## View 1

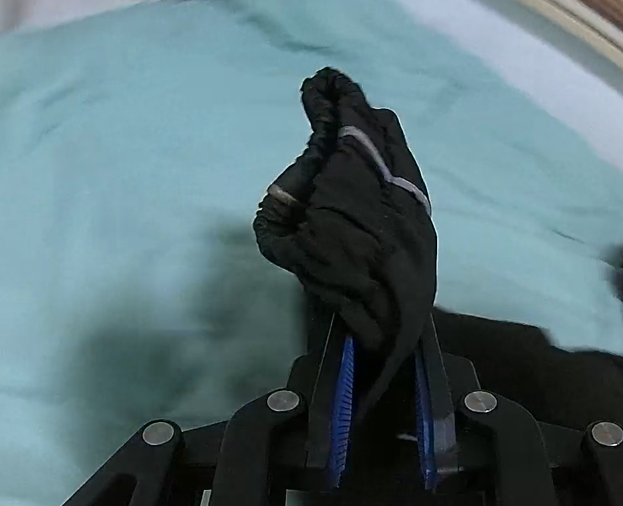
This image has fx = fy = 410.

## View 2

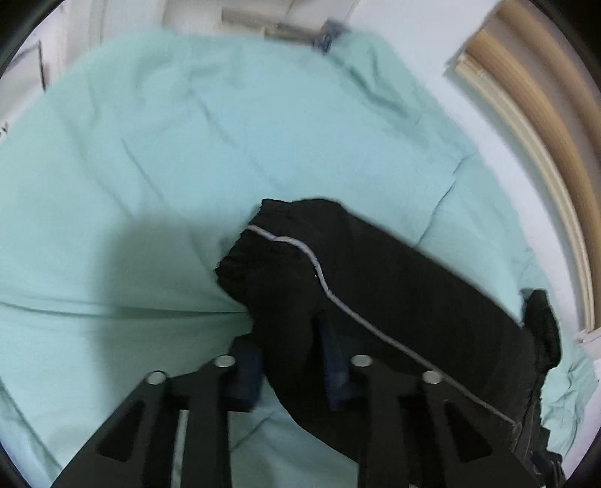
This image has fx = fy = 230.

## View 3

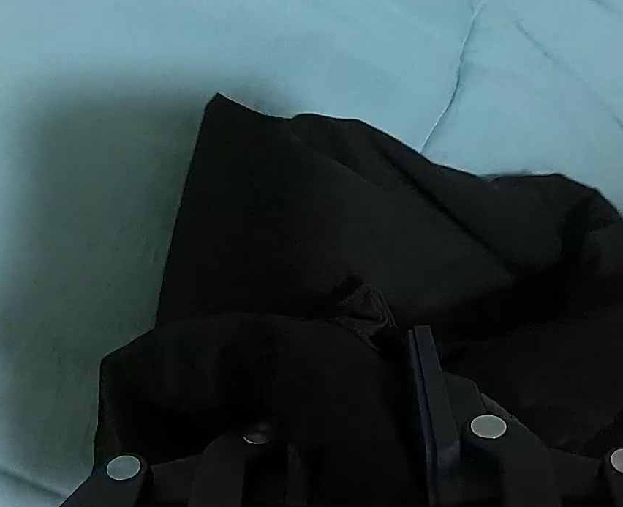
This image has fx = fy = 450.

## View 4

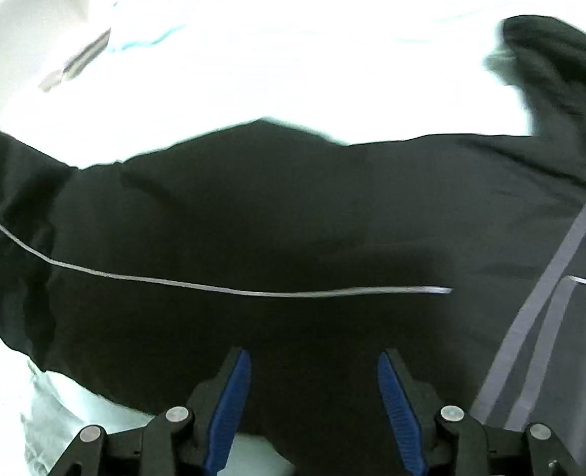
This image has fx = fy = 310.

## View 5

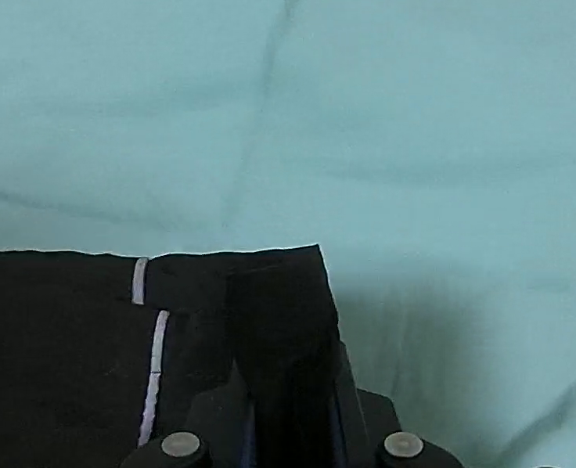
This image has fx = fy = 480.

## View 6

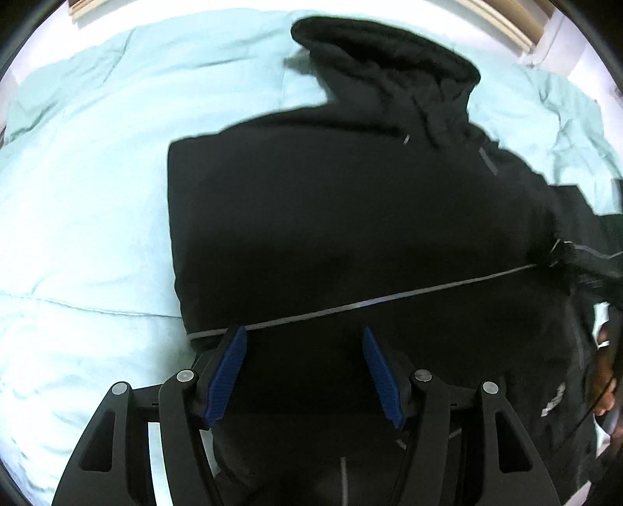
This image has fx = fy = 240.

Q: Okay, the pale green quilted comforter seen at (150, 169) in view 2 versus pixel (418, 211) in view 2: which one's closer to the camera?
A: pale green quilted comforter seen at (150, 169) in view 2
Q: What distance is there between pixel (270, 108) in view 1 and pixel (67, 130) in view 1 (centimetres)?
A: 23.5
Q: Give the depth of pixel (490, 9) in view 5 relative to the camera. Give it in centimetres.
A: 30.8
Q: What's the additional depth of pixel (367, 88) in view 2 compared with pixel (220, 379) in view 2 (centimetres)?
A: 29.2
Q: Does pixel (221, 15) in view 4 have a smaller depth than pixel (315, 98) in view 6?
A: no
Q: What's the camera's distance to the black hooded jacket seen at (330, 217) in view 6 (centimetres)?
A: 14.3
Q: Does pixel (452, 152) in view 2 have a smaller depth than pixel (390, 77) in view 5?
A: no
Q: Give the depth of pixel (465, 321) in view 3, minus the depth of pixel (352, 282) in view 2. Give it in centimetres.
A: 2.8
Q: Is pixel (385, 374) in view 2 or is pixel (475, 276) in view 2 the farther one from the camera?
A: pixel (475, 276) in view 2
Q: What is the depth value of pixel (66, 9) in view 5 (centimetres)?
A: 35.2
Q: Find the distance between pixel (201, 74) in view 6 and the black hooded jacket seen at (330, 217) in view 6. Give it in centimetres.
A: 27.8
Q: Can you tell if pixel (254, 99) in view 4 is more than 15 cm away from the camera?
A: yes
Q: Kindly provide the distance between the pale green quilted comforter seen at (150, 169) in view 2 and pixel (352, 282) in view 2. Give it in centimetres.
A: 16.3
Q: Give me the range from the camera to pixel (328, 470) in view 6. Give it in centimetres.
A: 8.9
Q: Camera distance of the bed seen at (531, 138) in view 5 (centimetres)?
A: 26.8
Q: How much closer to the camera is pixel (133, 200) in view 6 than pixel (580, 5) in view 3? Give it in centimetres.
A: 13.0
